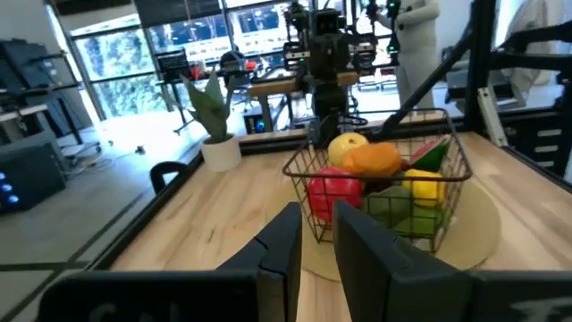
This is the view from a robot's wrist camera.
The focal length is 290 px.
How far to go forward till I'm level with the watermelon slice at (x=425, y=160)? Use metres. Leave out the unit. 0.318
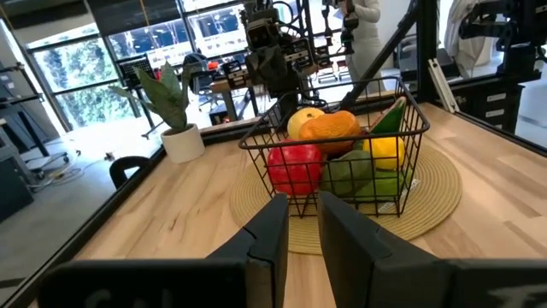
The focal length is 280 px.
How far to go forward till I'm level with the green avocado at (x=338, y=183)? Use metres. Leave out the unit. 0.225
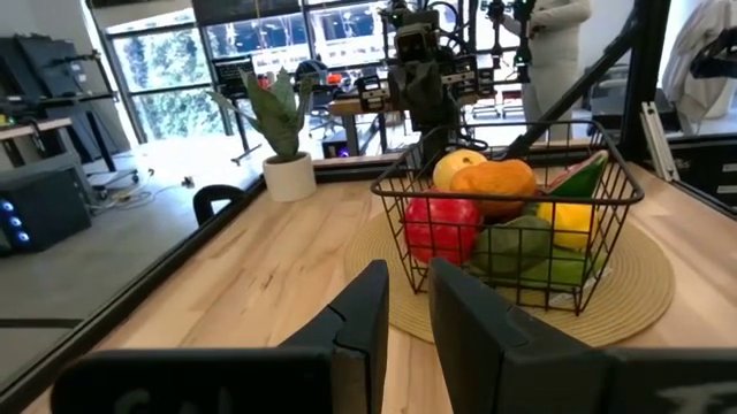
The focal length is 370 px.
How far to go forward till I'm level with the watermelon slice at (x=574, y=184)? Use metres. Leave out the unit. 0.289
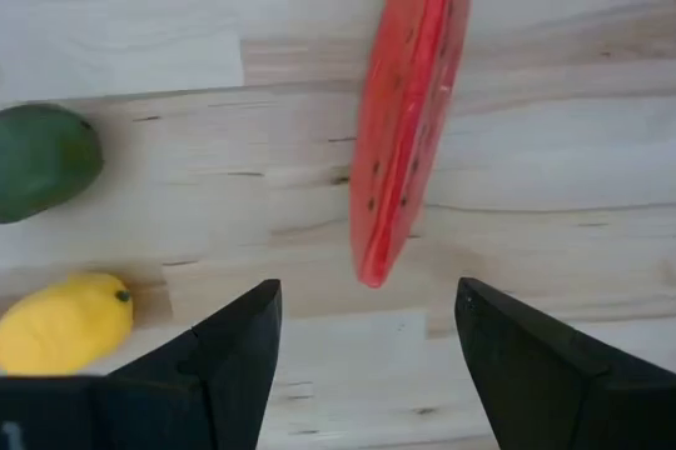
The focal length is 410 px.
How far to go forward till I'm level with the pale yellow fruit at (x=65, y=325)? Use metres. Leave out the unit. 0.064
